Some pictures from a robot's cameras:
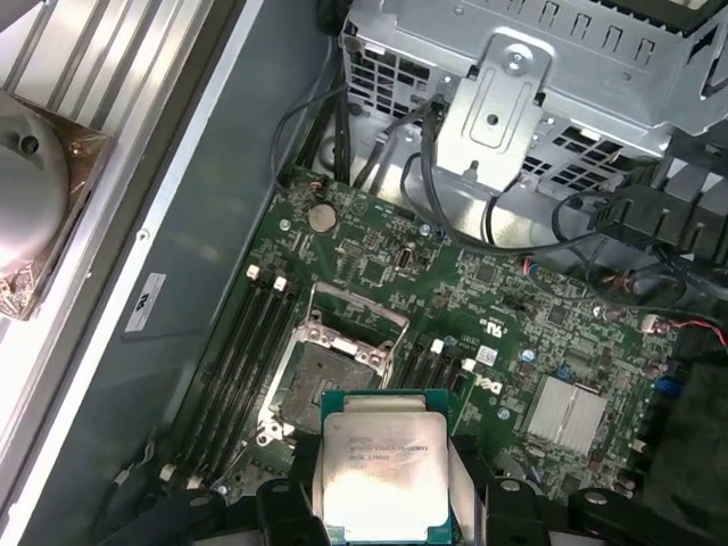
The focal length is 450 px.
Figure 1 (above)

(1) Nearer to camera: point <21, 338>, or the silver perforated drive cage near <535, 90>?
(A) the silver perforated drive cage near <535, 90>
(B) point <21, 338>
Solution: (A)
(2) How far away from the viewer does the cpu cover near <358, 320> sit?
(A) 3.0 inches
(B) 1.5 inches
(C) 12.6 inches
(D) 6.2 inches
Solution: (C)
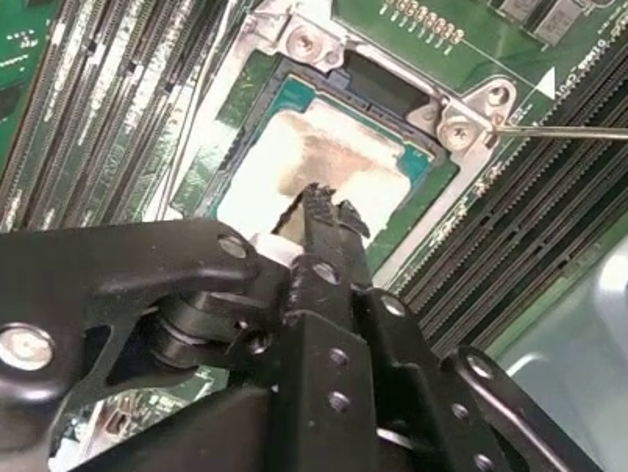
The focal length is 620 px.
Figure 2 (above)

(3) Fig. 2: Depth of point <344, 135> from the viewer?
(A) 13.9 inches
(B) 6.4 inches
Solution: (B)
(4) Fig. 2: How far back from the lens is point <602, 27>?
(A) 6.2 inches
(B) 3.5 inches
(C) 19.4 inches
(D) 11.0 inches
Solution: (A)
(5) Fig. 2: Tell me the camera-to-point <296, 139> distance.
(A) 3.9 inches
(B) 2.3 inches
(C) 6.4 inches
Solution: (C)
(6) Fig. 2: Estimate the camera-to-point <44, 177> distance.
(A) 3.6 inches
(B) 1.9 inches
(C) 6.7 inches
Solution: (C)
